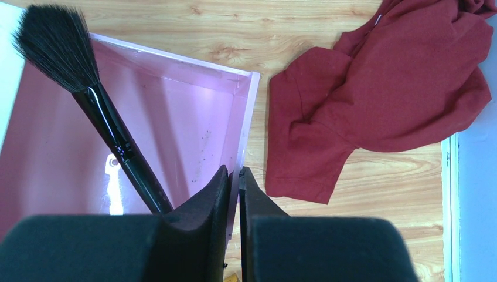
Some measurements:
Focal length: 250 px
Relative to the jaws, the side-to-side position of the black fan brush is 8.2 cm left.
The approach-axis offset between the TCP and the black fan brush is 2.5 cm.
